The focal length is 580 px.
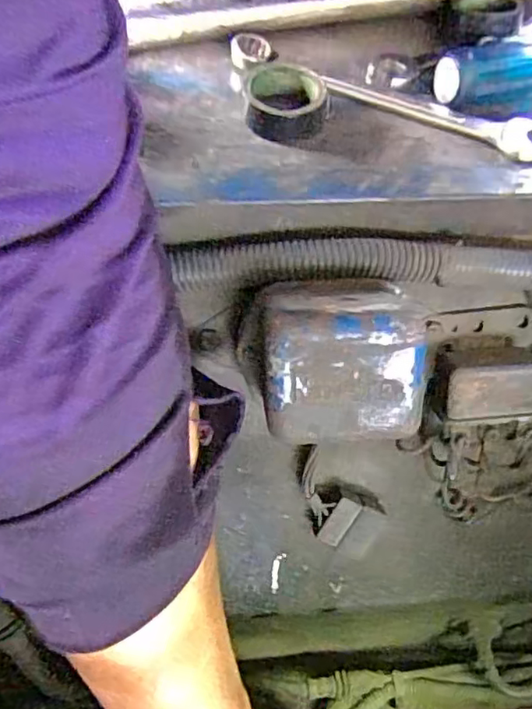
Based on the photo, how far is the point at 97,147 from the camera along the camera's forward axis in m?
0.194

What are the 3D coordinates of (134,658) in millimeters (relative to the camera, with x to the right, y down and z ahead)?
(-51, 118, 224)

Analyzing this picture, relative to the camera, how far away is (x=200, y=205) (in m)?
0.262

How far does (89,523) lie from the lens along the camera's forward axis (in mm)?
199

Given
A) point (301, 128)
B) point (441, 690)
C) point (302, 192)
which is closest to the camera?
point (302, 192)

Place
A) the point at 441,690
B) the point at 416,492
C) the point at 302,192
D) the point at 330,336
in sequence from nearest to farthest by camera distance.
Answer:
the point at 330,336 → the point at 302,192 → the point at 416,492 → the point at 441,690

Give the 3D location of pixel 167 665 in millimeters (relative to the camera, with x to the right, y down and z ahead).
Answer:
(-40, 126, 232)

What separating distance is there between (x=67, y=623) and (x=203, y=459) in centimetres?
7.8

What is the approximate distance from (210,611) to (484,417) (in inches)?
6.23

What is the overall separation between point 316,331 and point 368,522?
0.454ft

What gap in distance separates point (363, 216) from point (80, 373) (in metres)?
0.147

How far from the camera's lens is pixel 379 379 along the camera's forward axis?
0.736 ft

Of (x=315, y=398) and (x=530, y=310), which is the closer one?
(x=315, y=398)

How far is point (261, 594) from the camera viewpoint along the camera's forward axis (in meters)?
0.335

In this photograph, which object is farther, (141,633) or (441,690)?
(441,690)

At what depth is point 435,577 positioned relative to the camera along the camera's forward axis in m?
0.339

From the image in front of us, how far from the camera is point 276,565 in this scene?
1.085 ft

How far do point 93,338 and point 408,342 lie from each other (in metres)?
0.114

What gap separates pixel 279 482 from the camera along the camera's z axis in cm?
31.8

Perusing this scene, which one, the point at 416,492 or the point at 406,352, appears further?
the point at 416,492

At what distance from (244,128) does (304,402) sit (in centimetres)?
15.1

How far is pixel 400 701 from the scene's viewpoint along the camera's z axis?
1.270 feet

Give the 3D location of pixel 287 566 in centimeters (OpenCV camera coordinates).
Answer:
(1.2, 12.3, 33.1)
